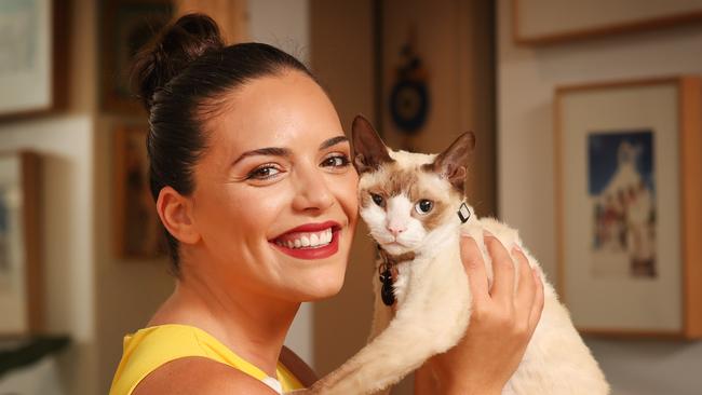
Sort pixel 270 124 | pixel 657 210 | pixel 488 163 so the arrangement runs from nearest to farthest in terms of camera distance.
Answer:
pixel 270 124 < pixel 657 210 < pixel 488 163

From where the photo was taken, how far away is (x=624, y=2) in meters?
1.90

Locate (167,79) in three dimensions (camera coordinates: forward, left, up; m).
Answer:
(1.19, 0.28, 0.18)

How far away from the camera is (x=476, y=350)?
106 centimetres

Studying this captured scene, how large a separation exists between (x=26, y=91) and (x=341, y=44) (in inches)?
64.8

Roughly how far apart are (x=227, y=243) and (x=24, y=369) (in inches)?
112

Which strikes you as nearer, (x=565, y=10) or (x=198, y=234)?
(x=198, y=234)

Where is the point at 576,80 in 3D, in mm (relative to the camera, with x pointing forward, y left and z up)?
(2014, -573, 298)

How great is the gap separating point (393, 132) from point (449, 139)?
255 millimetres

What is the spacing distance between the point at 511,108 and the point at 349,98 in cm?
51

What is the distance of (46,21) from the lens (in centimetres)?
326

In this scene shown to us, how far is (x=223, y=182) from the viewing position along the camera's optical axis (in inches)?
41.1

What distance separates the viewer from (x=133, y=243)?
336 cm

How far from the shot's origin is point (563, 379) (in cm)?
112

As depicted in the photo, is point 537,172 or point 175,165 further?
point 537,172

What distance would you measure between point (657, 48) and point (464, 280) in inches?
44.4

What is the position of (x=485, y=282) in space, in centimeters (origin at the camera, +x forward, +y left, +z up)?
(107, -18, -11)

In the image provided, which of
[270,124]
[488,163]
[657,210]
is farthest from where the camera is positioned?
[488,163]

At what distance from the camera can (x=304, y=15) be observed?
219 centimetres

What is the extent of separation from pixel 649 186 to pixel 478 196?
1.67 feet

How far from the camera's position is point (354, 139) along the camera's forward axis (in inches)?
44.8

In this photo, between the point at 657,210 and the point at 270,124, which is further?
the point at 657,210

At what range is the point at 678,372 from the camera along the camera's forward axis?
74.1 inches
